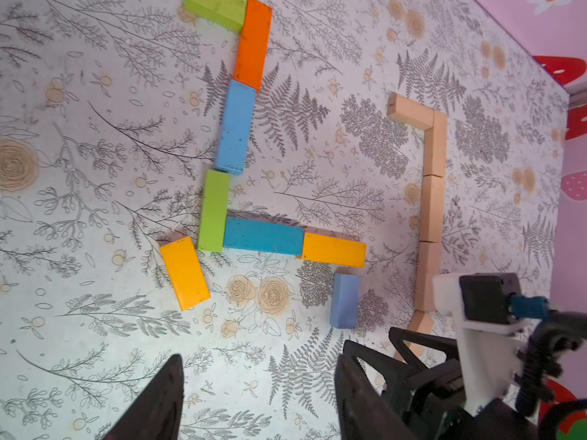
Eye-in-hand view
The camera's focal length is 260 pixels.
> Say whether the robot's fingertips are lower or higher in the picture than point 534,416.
In the picture, the robot's fingertips appear higher than point 534,416.
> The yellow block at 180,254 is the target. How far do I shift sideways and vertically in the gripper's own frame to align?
The in-plane displacement from the gripper axis to the yellow block at 180,254 amounts to 0.07m to the left and 0.05m down.
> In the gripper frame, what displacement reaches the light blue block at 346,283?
Go 0.10m to the right, 0.12m down and 0.18m forward.
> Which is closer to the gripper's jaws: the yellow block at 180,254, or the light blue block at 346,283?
Closer one's the yellow block.
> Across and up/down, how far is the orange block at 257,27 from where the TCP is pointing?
Move 0.00m to the left and 0.13m up.
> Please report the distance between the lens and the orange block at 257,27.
Close to 0.27m.
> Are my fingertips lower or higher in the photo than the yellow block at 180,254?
The fingertips are lower in the photo.
